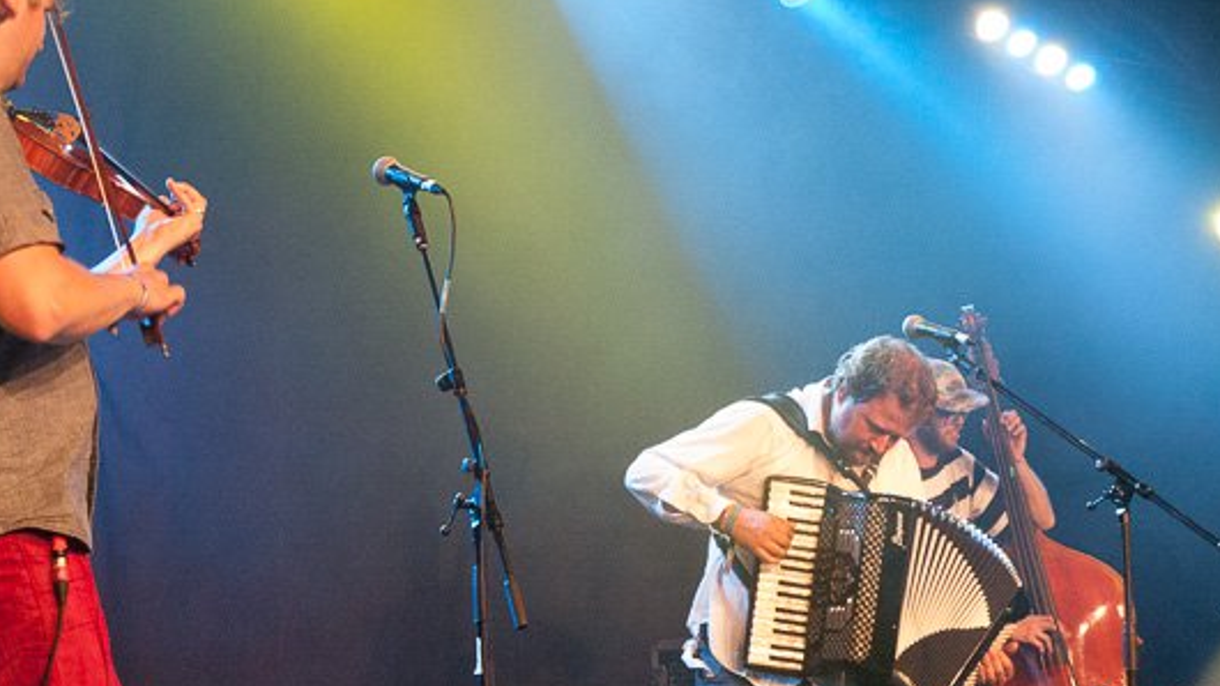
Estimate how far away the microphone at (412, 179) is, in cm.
423.8
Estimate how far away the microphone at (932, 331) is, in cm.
587.9
